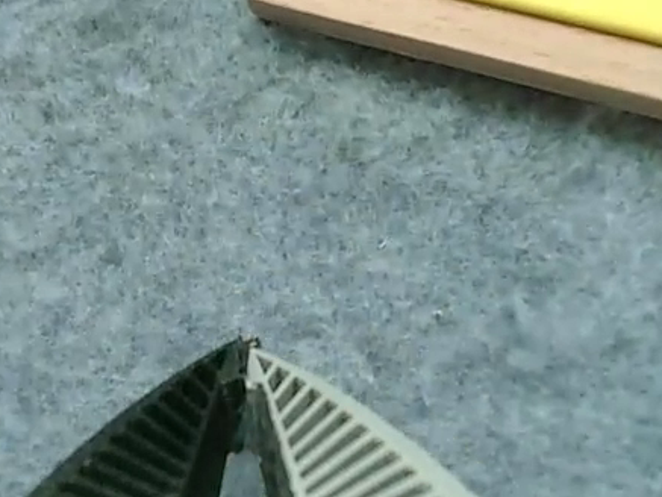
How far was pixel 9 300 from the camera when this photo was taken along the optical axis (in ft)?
0.44

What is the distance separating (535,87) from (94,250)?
0.298ft

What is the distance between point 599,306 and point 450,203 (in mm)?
33

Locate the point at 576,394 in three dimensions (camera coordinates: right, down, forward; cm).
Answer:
(4.5, 2.7, 12.9)

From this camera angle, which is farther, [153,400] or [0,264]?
[0,264]

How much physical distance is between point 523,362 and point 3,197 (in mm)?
108

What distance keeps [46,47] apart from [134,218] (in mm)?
40

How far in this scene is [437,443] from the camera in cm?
13.0

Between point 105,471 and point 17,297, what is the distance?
0.06 metres

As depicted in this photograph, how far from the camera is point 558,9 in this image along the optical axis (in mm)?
126

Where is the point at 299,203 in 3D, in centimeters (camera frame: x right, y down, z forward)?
(-0.6, -0.9, 13.4)

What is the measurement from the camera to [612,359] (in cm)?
12.9

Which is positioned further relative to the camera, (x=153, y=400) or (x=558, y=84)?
(x=558, y=84)

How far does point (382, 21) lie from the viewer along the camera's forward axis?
0.13 m

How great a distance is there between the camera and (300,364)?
0.13 metres

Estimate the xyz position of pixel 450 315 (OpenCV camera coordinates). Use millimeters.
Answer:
(23, 13, 131)

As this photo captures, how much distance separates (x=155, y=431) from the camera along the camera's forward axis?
10.1 centimetres

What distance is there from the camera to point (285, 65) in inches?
5.36

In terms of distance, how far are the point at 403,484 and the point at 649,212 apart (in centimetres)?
7.3

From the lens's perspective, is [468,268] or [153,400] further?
[468,268]

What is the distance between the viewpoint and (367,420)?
0.10 meters
